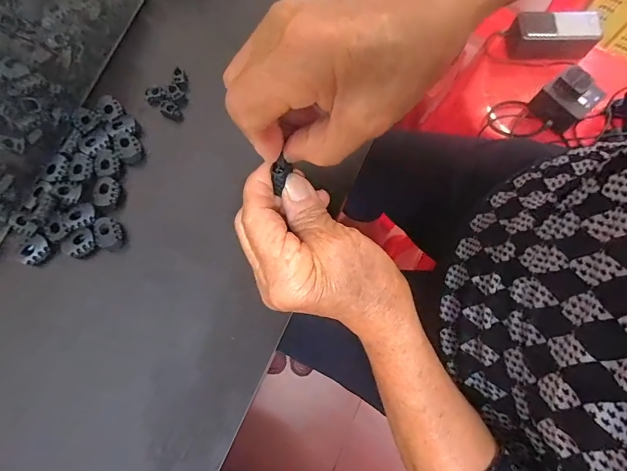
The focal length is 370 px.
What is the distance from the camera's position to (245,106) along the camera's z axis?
0.16m

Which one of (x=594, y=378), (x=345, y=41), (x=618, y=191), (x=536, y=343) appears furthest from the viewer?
(x=536, y=343)

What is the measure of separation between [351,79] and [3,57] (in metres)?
0.24

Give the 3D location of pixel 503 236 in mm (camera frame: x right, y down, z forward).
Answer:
(158, 1, 311)

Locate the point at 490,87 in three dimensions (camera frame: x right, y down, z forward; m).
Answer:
(0.311, -0.260, 0.658)

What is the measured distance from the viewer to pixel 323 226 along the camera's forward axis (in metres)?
0.20

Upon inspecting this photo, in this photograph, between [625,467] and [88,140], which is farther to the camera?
[88,140]

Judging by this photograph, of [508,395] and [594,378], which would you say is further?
[508,395]

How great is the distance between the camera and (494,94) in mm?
663

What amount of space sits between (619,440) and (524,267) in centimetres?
12.3

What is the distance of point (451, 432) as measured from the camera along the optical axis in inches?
9.15

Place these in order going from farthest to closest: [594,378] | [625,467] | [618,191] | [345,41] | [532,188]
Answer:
[532,188] → [618,191] → [594,378] → [625,467] → [345,41]

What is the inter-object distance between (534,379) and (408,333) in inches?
4.11

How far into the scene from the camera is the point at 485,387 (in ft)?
0.97

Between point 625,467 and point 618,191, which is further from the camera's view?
point 618,191

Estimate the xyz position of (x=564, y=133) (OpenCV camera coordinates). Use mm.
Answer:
(388, -157, 579)

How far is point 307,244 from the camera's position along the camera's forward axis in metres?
0.20

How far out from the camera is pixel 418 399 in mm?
223

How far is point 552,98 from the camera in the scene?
563mm

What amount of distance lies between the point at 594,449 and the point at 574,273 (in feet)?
0.33

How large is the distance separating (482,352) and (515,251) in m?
0.08

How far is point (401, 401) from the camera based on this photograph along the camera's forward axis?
22.7cm

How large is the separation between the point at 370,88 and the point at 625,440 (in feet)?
0.68
